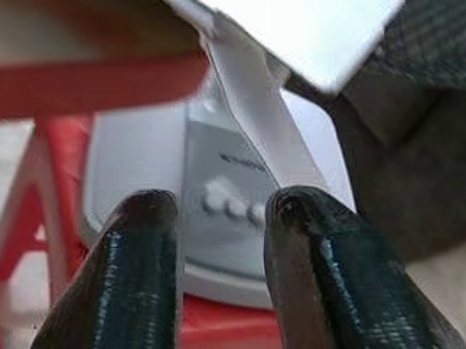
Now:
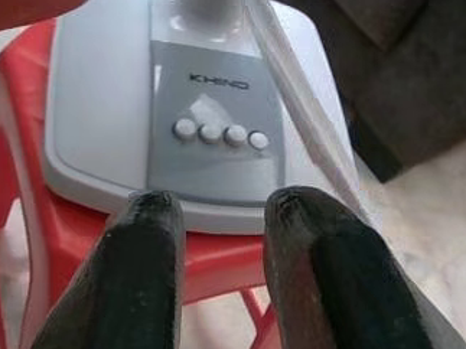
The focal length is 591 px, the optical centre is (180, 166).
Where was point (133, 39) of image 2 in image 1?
[170, 116]
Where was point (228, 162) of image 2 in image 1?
[248, 237]
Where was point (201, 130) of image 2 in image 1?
[227, 205]
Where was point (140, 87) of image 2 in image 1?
[175, 158]
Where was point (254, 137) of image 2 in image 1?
hidden
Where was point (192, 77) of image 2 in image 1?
[223, 156]
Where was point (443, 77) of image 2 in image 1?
[444, 180]
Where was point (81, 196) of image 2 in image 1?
hidden
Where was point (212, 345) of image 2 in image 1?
out of view
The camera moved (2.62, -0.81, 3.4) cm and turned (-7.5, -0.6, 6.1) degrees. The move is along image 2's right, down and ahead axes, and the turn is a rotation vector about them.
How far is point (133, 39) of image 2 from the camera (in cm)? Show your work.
In image 1: (170, 116)
Lens distortion: small
Without the rotation = (170, 116) rotated by (7.5, 0.6, -6.1) degrees = (167, 38)
Parallax in x = 167 - 133 = 34 px
Pixels from centre = 167 - 180 = -13 px
Depth = (focal length * move right - pixels from centre * move ahead) / parallax = (591 * 2.62 - (-13) * 3.4) / 34 = (1548.42 - (-44.2)) / 34 = 1592.62 / 34 = 46.8 cm
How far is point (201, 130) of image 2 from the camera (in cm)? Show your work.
In image 1: (227, 205)
Lens distortion: small
Without the rotation = (227, 205) rotated by (7.5, 0.6, -6.1) degrees = (233, 122)
Parallax in x = 233 - 201 = 32 px
Pixels from centre = 233 - 180 = 53 px
Depth = (focal length * move right - pixels from centre * move ahead) / parallax = (591 * 2.62 - 53 * 3.4) / 32 = (1548.42 - 180.2) / 32 = 1368.22 / 32 = 42.8 cm
